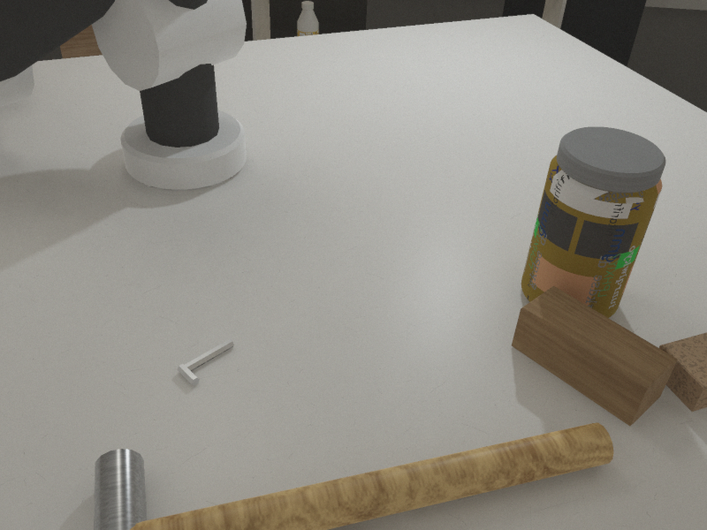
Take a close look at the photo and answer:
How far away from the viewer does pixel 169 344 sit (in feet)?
1.608

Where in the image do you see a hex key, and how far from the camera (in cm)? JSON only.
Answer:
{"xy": [202, 359], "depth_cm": 47.3}

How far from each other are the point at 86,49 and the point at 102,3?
44.04 inches

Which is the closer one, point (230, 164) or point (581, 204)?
point (581, 204)

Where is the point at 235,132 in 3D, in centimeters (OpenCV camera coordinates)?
(-11.6, -13.1, 67.6)

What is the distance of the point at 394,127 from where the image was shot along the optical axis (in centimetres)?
77.5

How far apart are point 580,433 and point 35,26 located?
0.513 meters

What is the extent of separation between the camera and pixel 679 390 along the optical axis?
1.530 feet

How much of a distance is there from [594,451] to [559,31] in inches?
32.36

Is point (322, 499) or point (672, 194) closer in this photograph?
point (322, 499)

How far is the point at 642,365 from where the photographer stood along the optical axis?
0.439 metres

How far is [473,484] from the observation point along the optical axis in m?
0.386

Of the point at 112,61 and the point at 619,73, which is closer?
the point at 112,61

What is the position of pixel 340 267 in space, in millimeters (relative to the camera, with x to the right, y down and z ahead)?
(-11, 2, 569)

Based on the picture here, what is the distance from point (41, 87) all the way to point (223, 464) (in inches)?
23.78

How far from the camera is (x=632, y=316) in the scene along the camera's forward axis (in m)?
0.535

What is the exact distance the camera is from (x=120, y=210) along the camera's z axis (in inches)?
24.45

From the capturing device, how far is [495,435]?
0.438 metres
